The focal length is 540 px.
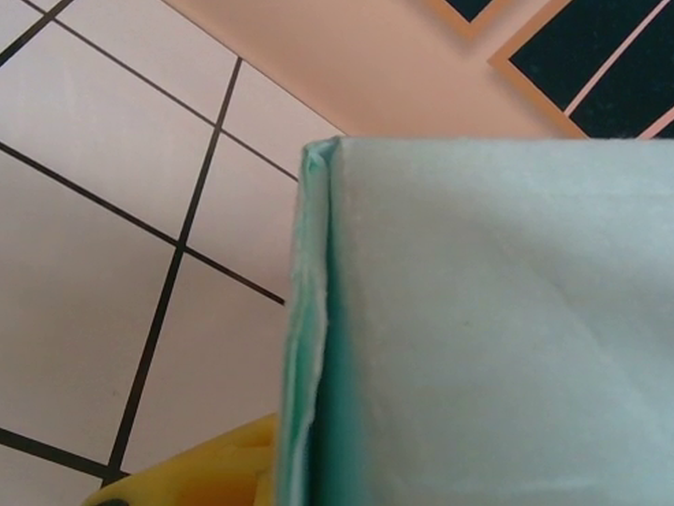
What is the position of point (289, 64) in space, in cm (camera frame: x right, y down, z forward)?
(-3.7, -14.3, 40.9)

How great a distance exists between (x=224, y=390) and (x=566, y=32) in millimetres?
364

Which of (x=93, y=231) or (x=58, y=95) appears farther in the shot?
(x=58, y=95)

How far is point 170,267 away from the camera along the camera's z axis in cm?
21.6

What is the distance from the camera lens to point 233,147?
0.300 meters

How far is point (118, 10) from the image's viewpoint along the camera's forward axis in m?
0.304

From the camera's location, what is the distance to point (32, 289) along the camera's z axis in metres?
0.169

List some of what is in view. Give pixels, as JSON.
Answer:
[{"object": "raised card wall", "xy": [522, 339]}]

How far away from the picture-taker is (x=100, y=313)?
0.182m

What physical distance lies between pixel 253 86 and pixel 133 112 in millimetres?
120

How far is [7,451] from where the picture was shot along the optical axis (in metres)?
0.138

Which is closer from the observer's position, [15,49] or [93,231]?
[93,231]

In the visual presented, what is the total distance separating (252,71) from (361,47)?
89 mm

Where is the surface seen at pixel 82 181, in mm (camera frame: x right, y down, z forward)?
(-103, -29, 211)

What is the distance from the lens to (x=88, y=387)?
0.537 ft

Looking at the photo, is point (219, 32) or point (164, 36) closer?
point (164, 36)

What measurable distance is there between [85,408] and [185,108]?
0.182 metres

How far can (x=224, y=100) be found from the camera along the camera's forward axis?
0.326m
